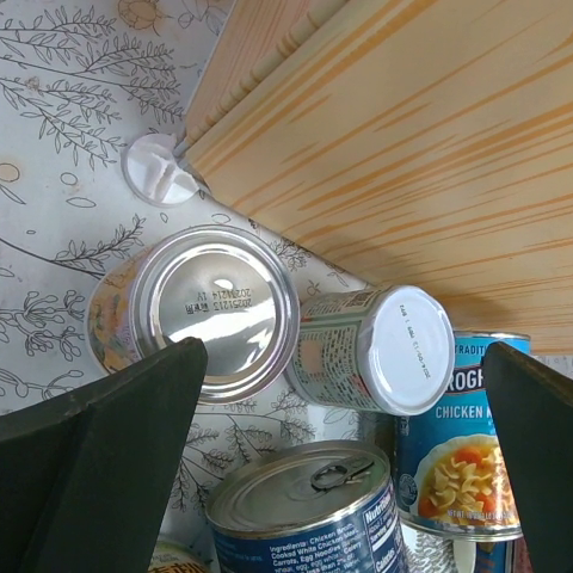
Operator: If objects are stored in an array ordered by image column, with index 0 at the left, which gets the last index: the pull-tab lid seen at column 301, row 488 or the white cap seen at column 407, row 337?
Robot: the white cap
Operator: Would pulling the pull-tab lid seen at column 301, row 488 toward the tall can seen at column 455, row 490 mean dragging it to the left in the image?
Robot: no
